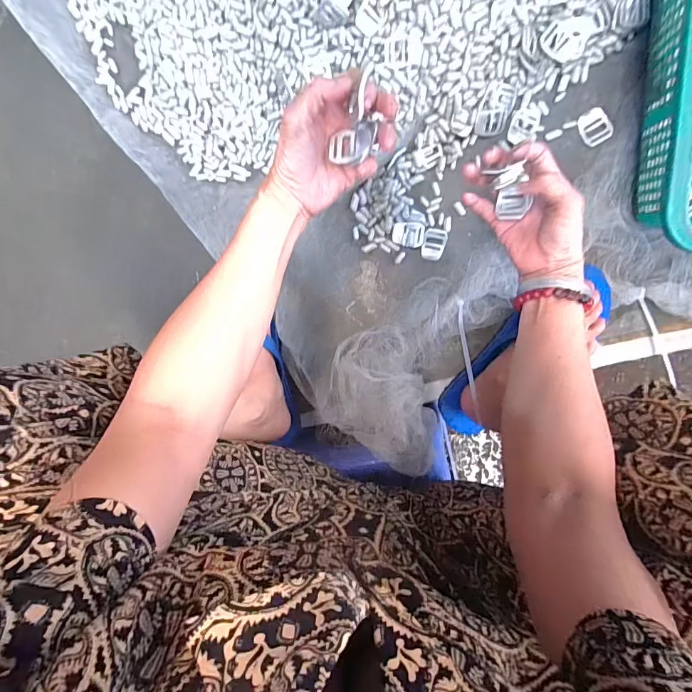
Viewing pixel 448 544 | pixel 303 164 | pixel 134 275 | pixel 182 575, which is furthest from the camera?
pixel 134 275

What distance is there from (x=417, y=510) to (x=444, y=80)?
461 millimetres

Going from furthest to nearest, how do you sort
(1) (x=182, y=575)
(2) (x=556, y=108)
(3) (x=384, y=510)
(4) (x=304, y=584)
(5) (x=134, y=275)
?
(5) (x=134, y=275)
(2) (x=556, y=108)
(3) (x=384, y=510)
(1) (x=182, y=575)
(4) (x=304, y=584)

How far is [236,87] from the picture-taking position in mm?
504

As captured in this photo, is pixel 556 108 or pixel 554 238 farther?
pixel 556 108

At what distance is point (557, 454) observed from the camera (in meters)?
0.32

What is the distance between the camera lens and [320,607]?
6.99 inches

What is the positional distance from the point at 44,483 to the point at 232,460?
0.505 feet

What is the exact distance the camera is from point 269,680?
152mm

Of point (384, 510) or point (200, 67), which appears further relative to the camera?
point (200, 67)

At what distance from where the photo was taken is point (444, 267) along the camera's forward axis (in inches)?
20.96

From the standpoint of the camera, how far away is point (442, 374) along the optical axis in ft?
1.82

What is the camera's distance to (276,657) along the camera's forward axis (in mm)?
159

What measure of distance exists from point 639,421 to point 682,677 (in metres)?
0.21

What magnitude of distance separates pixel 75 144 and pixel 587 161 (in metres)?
0.65

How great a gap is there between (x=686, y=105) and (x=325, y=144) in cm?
31.0

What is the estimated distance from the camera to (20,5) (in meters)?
0.50

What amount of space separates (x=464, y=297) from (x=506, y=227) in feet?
0.39

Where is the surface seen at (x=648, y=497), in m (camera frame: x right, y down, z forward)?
(0.217, 0.108, 0.299)

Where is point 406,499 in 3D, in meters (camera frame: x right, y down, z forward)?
(0.063, 0.162, 0.440)

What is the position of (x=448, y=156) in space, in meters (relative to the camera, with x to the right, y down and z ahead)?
(0.123, -0.227, 0.500)

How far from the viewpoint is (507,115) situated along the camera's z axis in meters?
0.48

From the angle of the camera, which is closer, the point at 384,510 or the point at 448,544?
the point at 448,544
